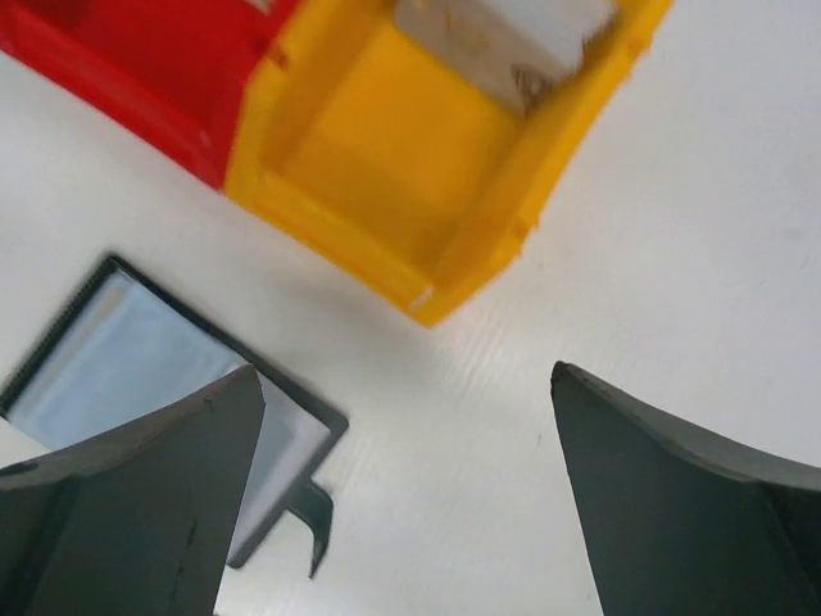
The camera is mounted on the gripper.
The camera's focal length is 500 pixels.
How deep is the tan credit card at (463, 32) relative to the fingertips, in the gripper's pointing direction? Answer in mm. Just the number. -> 172
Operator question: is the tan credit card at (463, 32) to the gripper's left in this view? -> nope
